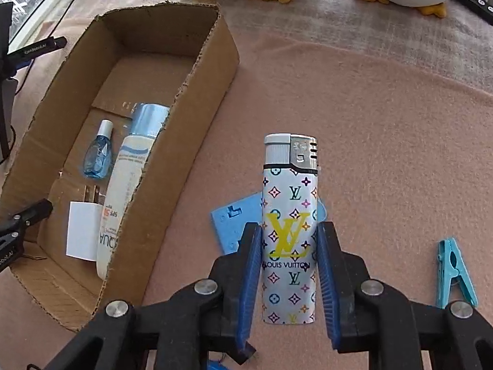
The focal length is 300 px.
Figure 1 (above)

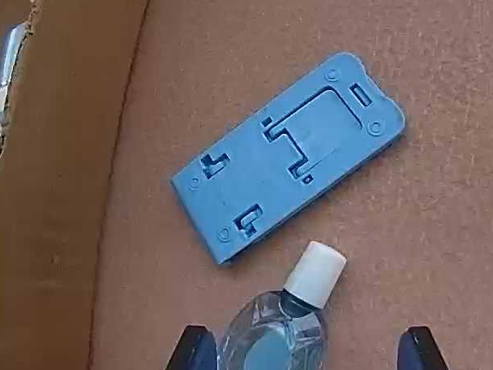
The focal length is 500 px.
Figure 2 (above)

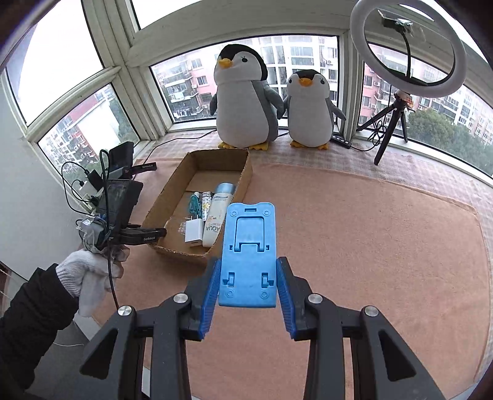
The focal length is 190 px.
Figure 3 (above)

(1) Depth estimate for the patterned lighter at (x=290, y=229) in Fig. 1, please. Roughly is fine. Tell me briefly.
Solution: Around 116 mm.
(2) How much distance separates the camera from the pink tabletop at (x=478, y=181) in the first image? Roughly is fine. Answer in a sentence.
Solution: Its depth is about 196 mm.
